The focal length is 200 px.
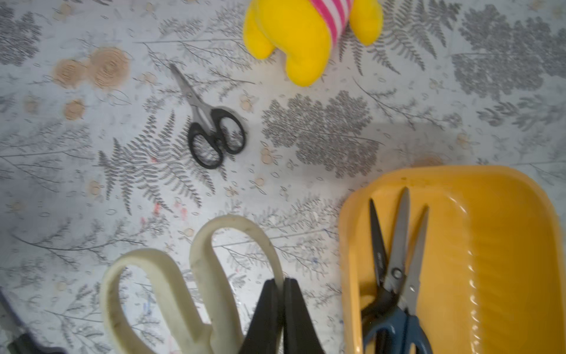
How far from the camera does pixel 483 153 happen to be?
0.721 ft

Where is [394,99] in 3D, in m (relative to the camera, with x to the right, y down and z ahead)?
(0.128, -0.080, 0.221)

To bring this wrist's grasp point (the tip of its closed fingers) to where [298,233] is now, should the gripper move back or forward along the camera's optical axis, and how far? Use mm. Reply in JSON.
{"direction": "forward", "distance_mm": 113}

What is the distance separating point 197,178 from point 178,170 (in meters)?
0.021

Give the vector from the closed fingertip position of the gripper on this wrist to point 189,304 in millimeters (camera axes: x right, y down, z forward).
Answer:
(-44, 6, -1)

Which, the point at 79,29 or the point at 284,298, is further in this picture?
the point at 79,29

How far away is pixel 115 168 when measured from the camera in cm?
20.8

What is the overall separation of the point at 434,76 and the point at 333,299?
254 millimetres

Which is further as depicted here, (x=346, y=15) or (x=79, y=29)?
(x=79, y=29)

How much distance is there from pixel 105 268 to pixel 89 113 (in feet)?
0.498

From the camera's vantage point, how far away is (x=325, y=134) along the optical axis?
0.709 ft

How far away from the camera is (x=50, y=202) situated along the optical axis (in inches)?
8.04

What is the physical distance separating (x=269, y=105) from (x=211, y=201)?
0.114m

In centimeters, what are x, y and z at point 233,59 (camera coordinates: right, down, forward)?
(-5.1, -12.0, 21.8)

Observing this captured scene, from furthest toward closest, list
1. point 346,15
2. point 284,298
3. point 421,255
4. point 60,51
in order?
point 60,51 → point 421,255 → point 346,15 → point 284,298

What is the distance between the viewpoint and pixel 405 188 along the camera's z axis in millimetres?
209

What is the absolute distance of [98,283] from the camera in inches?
7.89

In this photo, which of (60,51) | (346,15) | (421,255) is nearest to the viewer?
(346,15)

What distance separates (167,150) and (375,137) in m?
0.224

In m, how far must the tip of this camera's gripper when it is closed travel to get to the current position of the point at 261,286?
0.124

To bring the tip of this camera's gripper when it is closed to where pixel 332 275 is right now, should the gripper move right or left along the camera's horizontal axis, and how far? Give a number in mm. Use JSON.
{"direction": "right", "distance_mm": 53}

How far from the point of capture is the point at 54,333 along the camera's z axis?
197mm

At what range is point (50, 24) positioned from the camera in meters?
0.215

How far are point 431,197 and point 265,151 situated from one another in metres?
0.182

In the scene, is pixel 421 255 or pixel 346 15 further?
pixel 421 255

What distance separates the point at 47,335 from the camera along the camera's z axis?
0.196 metres

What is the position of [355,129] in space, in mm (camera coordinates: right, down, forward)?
(82, -48, 217)
